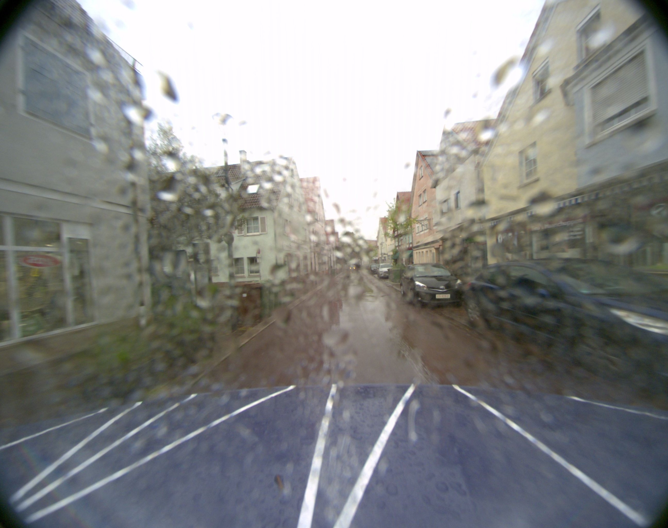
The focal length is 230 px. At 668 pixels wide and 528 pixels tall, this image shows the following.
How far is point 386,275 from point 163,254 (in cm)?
1881

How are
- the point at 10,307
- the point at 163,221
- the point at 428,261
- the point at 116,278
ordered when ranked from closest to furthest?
the point at 10,307, the point at 116,278, the point at 163,221, the point at 428,261

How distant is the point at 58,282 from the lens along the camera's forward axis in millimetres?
4726

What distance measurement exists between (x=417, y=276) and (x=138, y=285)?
8.47 metres

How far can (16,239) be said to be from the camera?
642 centimetres

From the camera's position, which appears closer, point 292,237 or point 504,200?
point 504,200

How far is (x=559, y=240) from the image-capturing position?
8.34 metres

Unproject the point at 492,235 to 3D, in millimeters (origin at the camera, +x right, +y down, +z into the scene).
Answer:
(8319, -1646, 12388)

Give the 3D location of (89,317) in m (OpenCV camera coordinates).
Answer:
(-5.21, 1.08, 4.98)

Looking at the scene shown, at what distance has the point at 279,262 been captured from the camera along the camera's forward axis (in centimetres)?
1769

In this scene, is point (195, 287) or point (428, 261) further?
point (428, 261)

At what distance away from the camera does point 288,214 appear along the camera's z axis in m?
20.0

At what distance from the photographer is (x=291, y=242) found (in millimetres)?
20318

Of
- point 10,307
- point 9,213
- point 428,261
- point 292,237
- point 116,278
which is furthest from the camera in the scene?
point 428,261

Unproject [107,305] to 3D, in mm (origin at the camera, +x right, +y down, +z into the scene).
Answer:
(-5074, 861, 5230)

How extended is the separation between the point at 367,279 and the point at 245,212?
42.6 feet

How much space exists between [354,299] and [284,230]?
9963mm

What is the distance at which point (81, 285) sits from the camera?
5.72 meters

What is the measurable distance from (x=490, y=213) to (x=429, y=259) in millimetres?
12725

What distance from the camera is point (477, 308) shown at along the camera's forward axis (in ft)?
17.5

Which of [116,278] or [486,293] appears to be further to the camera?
[116,278]

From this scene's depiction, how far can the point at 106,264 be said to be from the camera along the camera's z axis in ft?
17.2

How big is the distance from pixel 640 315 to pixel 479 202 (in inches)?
493
